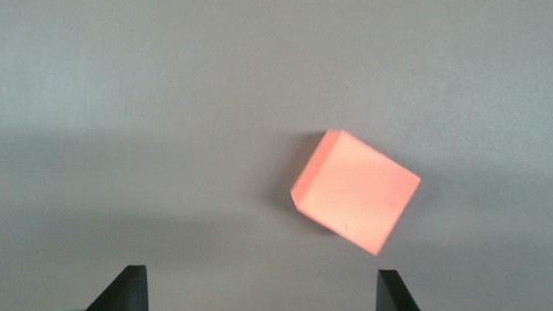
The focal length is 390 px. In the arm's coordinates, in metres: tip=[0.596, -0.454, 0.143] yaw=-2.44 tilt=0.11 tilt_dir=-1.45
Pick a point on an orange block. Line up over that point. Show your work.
Orange block: pixel (352, 189)
Going straight down, the gripper lands at: (263, 219)
Offset right in the image ≈ 0.058 m
Offset up in the image ≈ 0.030 m
Image right, in the arm's axes = (cos(yaw), sin(yaw)) = (cos(-2.44), sin(-2.44)) = (-0.764, -0.645)
Image up, in the arm's axes = (-sin(yaw), cos(yaw)) = (0.645, -0.764)
Move = offset right × image right + offset up × image up = 0.058 × (-0.764, -0.645) + 0.030 × (0.645, -0.764) = (-0.025, -0.060) m
Target = tip + move = (0.596, -0.454) + (-0.025, -0.060) = (0.571, -0.514) m
Distance to move = √((-0.025)² + (-0.060)²) = 0.065 m
Lined up before the move (within 0.02 m)? 0.065 ≥ 0.02, so no
